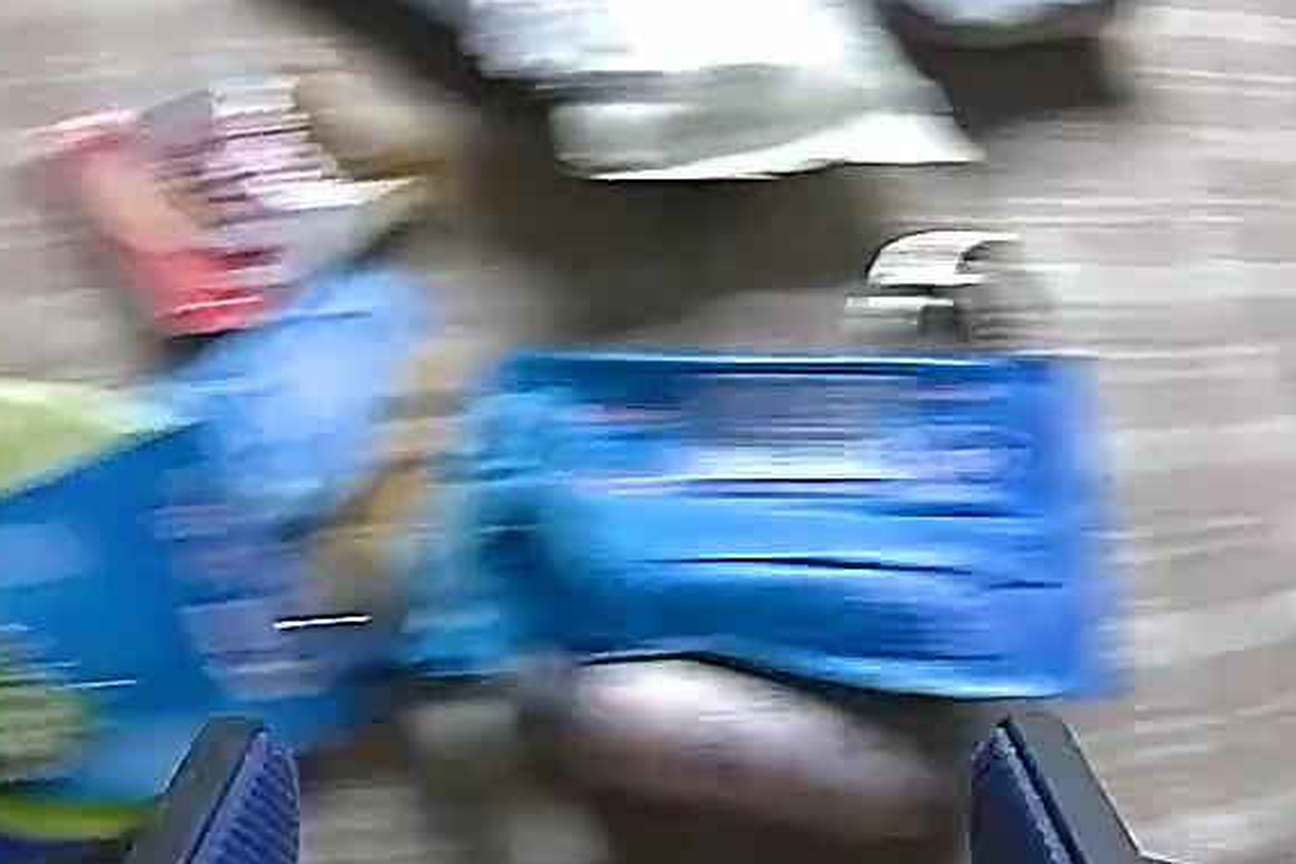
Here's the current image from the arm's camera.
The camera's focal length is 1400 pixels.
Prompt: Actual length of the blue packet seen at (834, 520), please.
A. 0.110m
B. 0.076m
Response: A

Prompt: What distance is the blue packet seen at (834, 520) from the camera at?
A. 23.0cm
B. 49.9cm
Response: A

